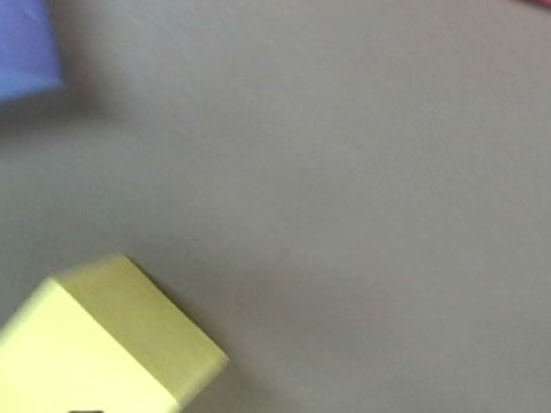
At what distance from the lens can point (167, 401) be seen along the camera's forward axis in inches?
10.97

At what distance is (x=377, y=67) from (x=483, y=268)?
0.091 metres

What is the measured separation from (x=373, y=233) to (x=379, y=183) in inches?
0.82

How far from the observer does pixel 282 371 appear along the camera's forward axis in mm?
331

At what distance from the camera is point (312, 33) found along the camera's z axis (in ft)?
1.043

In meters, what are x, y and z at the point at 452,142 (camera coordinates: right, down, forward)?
(0.071, -0.026, 0.308)

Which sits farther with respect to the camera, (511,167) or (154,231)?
(154,231)

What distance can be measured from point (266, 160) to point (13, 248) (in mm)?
117

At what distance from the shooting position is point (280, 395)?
13.08 inches

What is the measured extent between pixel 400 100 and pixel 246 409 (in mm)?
143

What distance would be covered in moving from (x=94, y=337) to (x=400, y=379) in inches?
4.76

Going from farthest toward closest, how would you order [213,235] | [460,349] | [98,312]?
[213,235], [460,349], [98,312]

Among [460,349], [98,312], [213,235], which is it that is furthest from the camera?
[213,235]

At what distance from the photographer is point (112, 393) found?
0.926 ft

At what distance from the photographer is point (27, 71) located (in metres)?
0.316

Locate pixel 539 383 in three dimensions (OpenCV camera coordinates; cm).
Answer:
(10.6, 7.1, 30.7)

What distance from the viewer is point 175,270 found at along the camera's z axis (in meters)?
0.339

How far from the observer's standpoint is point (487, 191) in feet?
1.005

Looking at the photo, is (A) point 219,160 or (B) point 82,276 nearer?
(B) point 82,276

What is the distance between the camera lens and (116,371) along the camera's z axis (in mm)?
282

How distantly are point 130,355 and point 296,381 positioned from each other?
0.260ft

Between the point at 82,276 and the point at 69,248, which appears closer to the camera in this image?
the point at 82,276

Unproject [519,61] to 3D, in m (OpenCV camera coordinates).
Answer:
(0.097, -0.057, 0.300)
